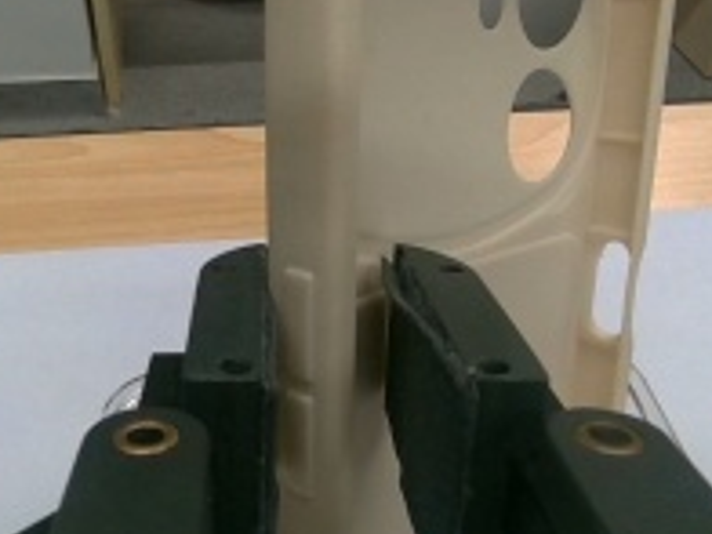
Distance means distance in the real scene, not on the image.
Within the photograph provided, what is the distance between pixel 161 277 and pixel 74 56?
46.04 inches

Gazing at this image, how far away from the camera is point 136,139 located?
348 mm

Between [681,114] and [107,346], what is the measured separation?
0.297 metres

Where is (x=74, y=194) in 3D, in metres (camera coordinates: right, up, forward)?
(-0.118, 0.031, 0.318)

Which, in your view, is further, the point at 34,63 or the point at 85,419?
the point at 34,63

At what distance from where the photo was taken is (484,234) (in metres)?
0.132

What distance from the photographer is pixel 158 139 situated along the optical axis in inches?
13.77

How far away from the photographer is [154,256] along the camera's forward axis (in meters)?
0.267

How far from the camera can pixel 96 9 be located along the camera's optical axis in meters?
1.251

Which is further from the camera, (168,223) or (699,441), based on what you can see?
(168,223)

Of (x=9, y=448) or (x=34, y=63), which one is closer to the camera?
(x=9, y=448)

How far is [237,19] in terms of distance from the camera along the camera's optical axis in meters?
1.642

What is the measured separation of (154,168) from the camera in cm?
33.5

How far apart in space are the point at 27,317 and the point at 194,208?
0.313 ft

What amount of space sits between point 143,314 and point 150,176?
10.1 centimetres

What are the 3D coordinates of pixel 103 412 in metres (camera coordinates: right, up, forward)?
(-0.074, -0.043, 0.224)

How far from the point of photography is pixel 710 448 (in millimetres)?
236

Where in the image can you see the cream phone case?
[463, 197]
